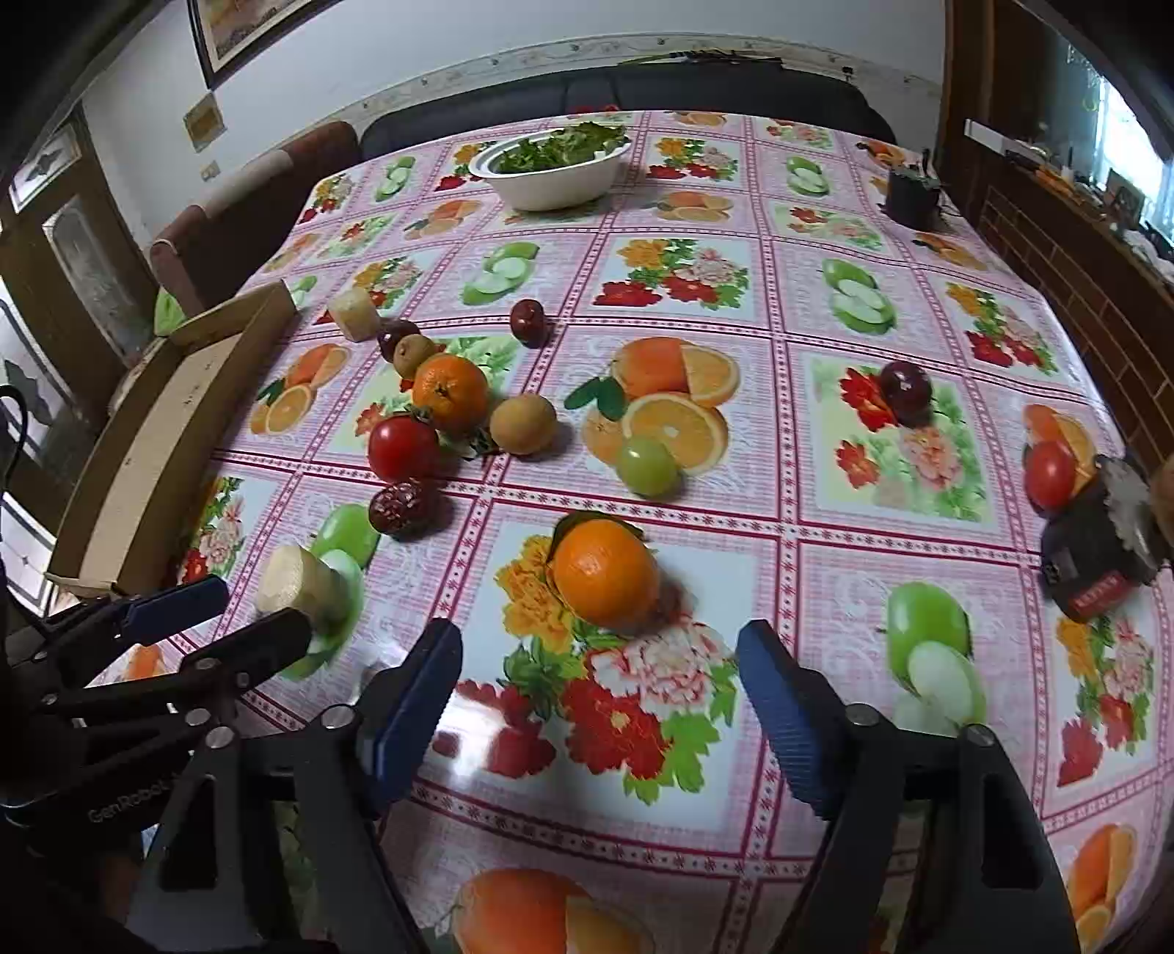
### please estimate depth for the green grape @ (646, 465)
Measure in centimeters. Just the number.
16.8

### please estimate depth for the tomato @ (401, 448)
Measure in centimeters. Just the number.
17.5

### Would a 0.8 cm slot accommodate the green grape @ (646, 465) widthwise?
No

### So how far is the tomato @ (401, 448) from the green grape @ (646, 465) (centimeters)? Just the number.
10.0

